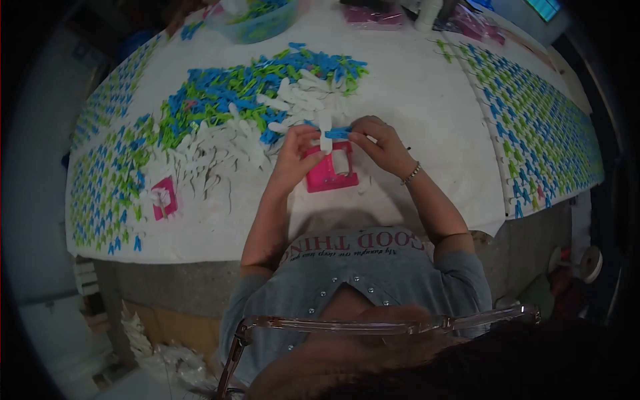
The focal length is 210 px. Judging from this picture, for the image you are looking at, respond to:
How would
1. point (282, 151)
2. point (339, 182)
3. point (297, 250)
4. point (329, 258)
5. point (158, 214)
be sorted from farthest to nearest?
point (158, 214), point (339, 182), point (282, 151), point (297, 250), point (329, 258)

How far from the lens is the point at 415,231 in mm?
441

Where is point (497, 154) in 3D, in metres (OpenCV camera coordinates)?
(0.541, -0.152, 0.417)

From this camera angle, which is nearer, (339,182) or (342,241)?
(342,241)

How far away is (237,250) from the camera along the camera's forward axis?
47.9cm

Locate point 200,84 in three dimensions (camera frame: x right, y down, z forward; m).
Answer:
(-0.340, -0.358, 0.458)

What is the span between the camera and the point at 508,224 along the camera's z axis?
3.388ft

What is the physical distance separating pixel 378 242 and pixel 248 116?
1.302ft

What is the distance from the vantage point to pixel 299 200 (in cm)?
46.1

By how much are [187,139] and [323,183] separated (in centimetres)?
39.3

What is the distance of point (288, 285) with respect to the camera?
0.26 m

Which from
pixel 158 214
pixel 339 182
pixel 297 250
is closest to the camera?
pixel 297 250

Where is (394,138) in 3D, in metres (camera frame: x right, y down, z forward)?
(0.131, -0.111, 0.310)

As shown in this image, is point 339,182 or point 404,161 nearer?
point 404,161

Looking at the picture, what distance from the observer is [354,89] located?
46.7 centimetres

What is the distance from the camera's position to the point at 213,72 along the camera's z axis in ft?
1.58

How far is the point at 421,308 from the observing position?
0.19m

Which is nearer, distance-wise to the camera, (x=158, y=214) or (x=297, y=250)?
(x=297, y=250)

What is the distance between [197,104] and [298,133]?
0.37m

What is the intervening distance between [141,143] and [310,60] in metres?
0.67

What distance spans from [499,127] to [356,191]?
51.7cm

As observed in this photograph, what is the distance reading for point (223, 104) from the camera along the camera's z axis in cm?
46.4

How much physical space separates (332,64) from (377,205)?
38.3cm
